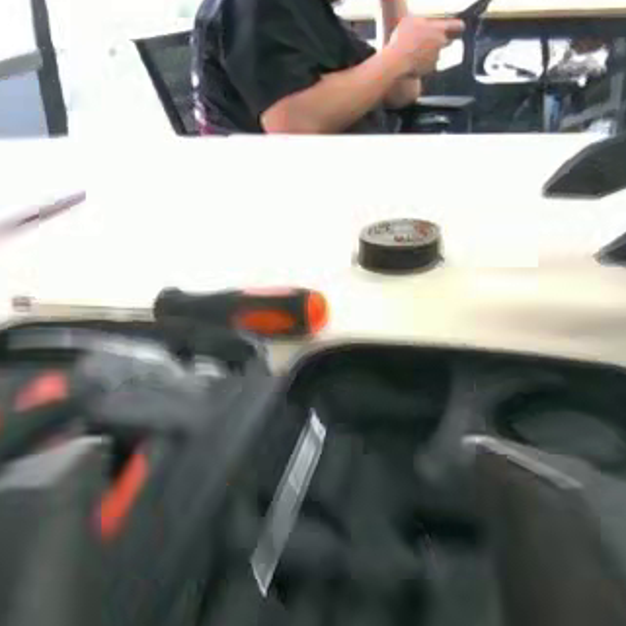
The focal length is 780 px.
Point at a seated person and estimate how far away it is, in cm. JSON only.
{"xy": [313, 36], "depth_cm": 110.3}
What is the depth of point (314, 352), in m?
0.296
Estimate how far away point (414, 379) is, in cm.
28.5
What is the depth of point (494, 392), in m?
0.277
